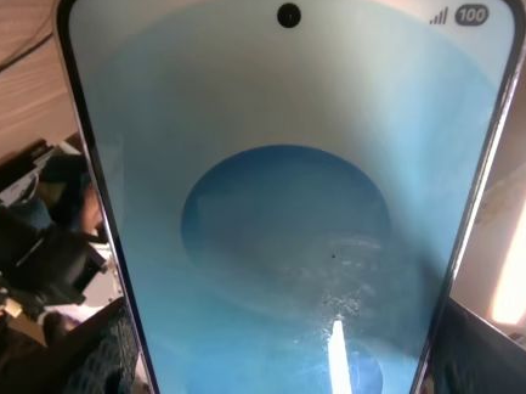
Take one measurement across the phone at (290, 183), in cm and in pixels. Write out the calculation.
Actual size ≈ 7.1 cm
Endpoints: (96, 183), (482, 183)
Size in the image = 482 - 96 = 386 px
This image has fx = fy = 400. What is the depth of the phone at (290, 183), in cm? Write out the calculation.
Distance = focal length * actual size / size in the image = 400 * 7.1 / 386 = 7.4 cm
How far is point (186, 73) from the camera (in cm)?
6.6
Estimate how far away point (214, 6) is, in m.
0.062
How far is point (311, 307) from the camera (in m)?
0.086
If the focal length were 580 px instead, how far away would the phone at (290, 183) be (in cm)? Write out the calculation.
Distance = focal length * actual size / size in the image = 580 * 7.1 / 386 = 10.7 cm
